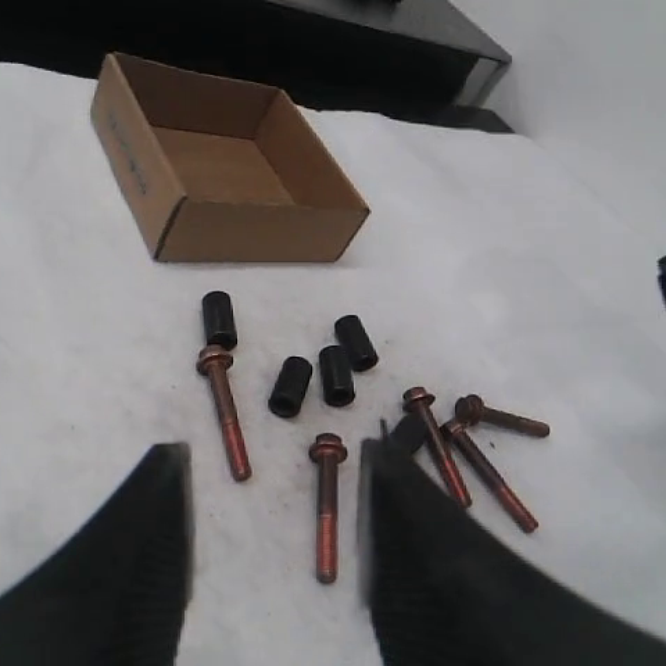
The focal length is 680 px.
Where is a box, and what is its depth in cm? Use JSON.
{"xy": [228, 172], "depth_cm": 51.6}
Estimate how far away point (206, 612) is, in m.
0.28
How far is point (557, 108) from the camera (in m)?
0.85
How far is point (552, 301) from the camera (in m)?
0.58
